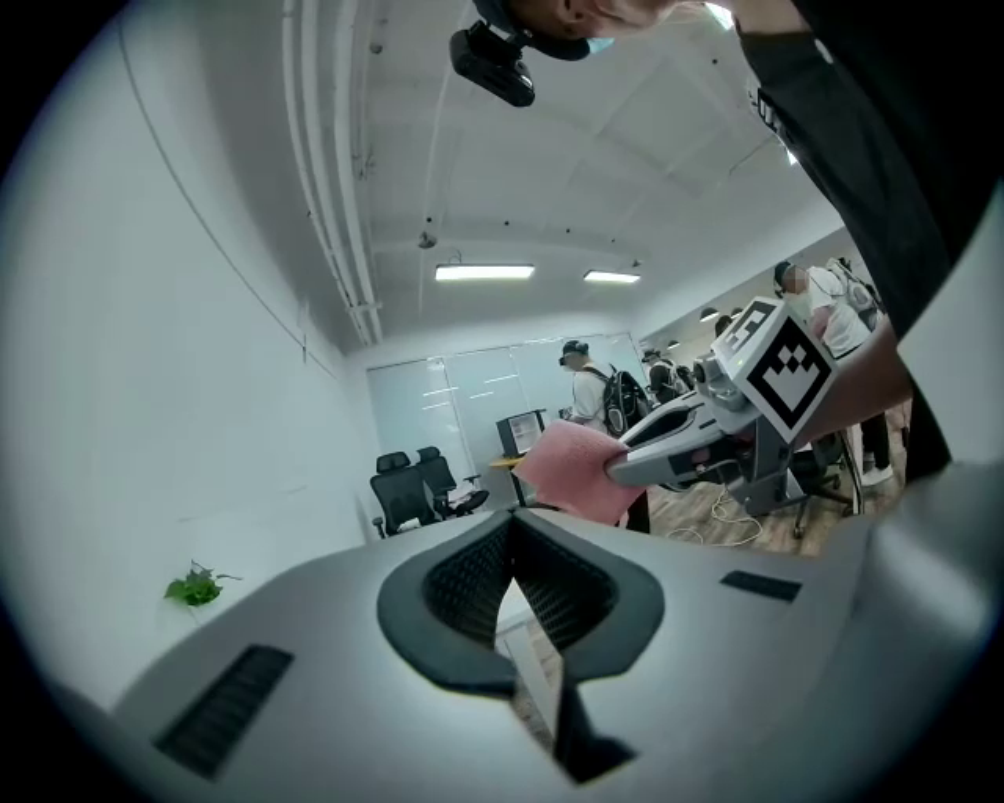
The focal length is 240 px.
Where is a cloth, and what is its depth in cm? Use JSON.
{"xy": [573, 469], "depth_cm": 21.1}
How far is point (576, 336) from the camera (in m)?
4.288
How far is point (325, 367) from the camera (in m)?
2.028
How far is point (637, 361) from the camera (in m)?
4.815
